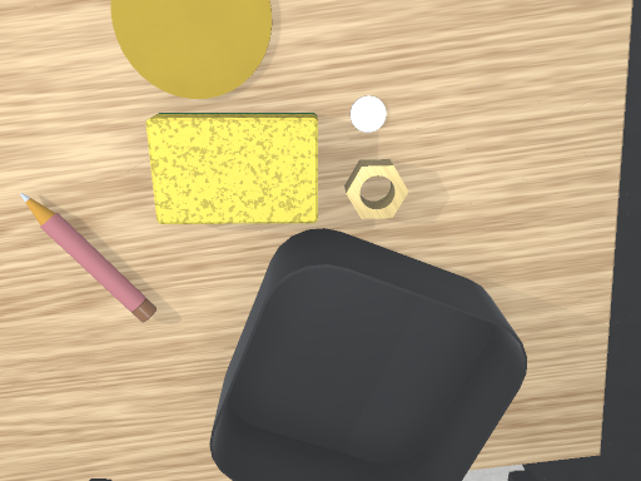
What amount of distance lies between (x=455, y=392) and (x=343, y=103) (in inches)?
10.34

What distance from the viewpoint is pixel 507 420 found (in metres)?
0.48

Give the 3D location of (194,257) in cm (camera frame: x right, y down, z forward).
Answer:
(-9.7, 1.3, 42.1)

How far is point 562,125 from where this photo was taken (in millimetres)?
390

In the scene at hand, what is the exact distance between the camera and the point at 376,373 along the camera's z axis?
0.46 m

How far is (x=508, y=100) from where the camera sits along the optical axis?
38.3 centimetres

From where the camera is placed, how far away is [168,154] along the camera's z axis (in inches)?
14.30

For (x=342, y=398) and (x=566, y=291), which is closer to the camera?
(x=566, y=291)

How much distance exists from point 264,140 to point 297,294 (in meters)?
0.13

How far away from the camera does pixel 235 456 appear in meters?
0.43

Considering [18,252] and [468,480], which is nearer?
[18,252]

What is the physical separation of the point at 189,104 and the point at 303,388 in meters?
0.25

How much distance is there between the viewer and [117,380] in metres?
0.46

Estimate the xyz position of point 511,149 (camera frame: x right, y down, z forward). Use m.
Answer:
(0.139, -0.066, 0.396)

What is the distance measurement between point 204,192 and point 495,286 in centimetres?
23.8

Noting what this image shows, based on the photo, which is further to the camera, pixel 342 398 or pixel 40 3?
pixel 342 398

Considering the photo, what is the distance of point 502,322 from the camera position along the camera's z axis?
37.5cm
